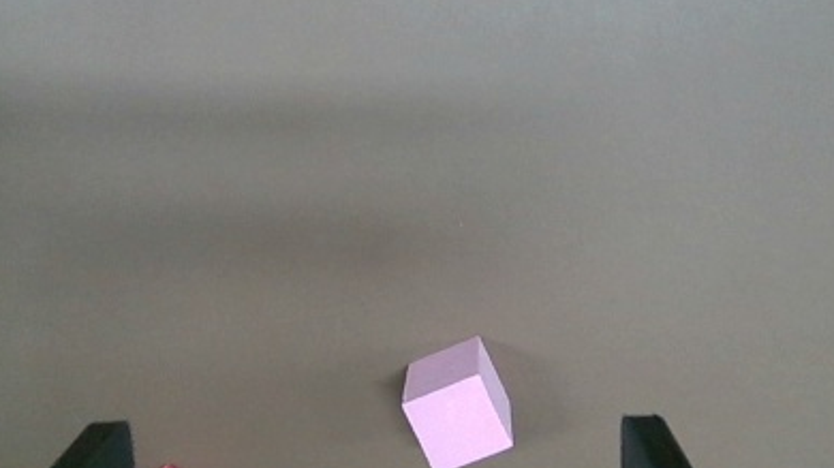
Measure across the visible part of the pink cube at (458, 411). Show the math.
True size ≈ 8.2 cm
Endpoints: (435, 353), (478, 460)
Size in pixels = sqrt((478 - 435)^2 + (460 - 353)^2) = 115 px
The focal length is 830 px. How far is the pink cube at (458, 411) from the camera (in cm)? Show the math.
Depth = focal length * true size / size in pixels = 830 * 8.2 / 115 = 59.2 cm
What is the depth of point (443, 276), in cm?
62.3
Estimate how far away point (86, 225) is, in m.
0.630
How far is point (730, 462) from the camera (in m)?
0.637
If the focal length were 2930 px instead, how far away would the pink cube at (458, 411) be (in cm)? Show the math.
Depth = focal length * true size / size in pixels = 2930 * 8.2 / 115 = 208.9 cm
